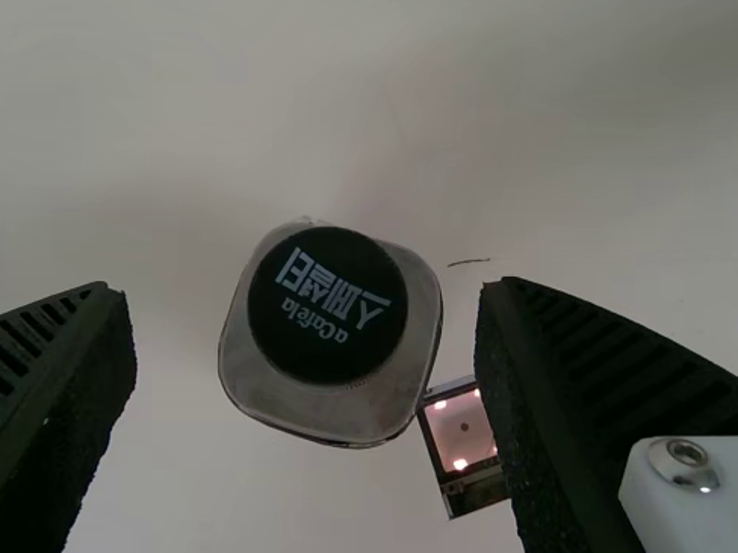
- sensor-to-coffee bottle at 331,305 distance: 14.1 centimeters.
- distance camera to the surface at 68,383: 8.9 centimeters.
- the surface at 649,228 depth value: 32.4 centimeters.
- which farther the surface at 480,431 or the surface at 6,348: The surface at 480,431.
- estimated 3D distance, the coffee bottle at 331,305 to the surface at 480,431: 18.2 centimeters.
